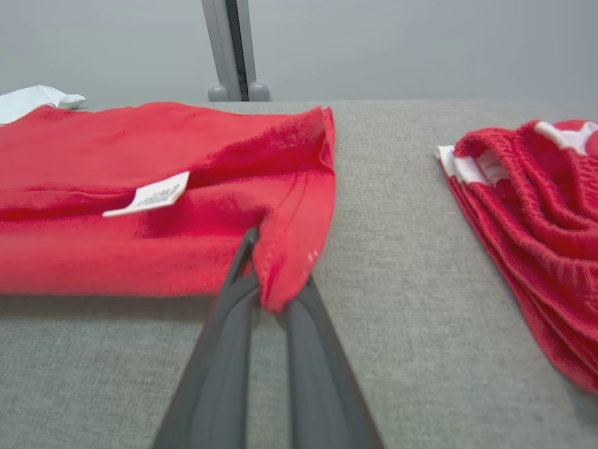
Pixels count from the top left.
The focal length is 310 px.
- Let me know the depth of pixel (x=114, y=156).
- The depth is 0.194 m.
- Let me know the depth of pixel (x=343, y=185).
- The depth is 0.199 m.
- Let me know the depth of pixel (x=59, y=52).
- The depth is 0.507 m.
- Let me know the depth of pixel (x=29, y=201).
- The depth is 0.156 m.
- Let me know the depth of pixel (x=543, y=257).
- The depth is 0.132 m.
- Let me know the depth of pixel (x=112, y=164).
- The depth is 0.187 m.
